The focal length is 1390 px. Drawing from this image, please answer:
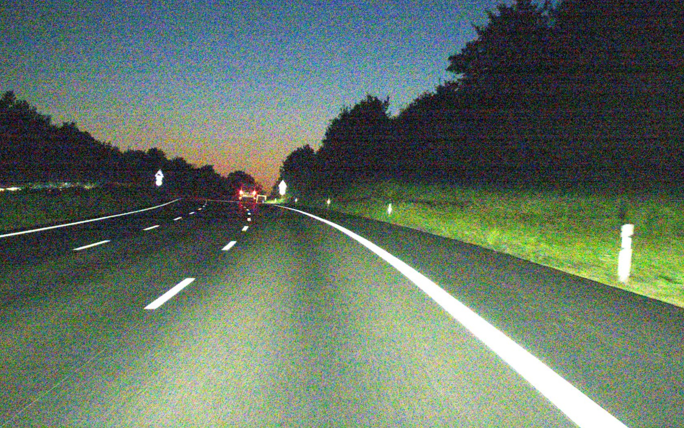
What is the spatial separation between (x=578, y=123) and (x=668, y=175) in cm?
1381

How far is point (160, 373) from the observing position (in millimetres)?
11533

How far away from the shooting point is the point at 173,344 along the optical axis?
1370 centimetres

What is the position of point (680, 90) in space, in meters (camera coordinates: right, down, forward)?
(8.46, -3.07, 34.65)

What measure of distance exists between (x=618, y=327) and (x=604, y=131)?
102 feet

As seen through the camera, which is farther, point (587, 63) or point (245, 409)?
point (587, 63)

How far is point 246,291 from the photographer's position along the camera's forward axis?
20883 millimetres

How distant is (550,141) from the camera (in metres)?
51.3

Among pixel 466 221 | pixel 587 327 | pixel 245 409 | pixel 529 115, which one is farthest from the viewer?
pixel 529 115

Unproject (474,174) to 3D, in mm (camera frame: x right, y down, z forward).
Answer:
(6755, -1991, 70452)

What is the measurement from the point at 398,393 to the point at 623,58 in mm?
41969

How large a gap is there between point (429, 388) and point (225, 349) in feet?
10.1

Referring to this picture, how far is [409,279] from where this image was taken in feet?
78.4

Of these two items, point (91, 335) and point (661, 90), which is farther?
point (661, 90)

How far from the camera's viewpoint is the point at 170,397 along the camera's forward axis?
33.4ft

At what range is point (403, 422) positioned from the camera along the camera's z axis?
9.18 m

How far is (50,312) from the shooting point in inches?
679

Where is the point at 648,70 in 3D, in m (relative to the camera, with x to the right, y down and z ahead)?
(9.21, -4.30, 41.72)

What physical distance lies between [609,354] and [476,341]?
1800 millimetres

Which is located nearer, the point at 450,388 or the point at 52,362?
the point at 450,388

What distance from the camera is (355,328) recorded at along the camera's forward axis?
50.5ft

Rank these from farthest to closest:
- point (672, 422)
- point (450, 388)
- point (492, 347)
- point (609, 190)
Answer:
point (609, 190)
point (492, 347)
point (450, 388)
point (672, 422)

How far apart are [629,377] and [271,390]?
300cm
